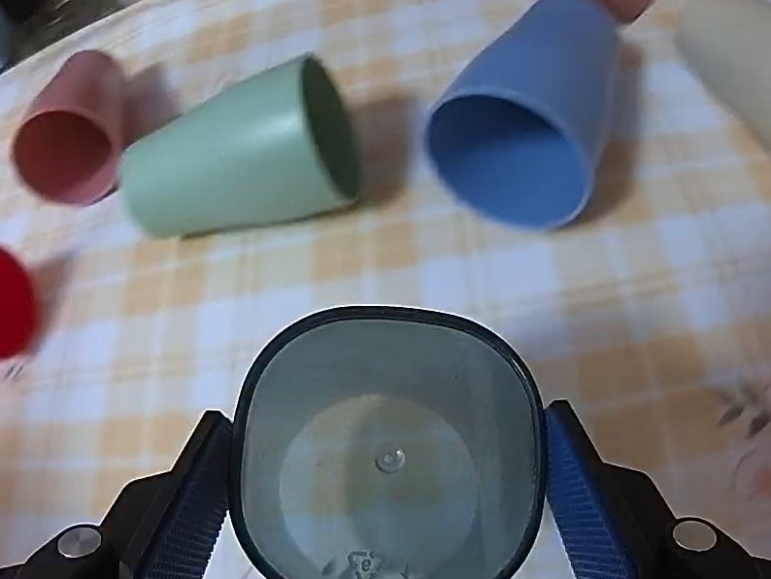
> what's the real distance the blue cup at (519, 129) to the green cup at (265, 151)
11.3 centimetres
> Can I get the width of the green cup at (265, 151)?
6.1 centimetres
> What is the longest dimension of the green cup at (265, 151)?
11.8 centimetres
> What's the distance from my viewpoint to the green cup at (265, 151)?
23.9 centimetres
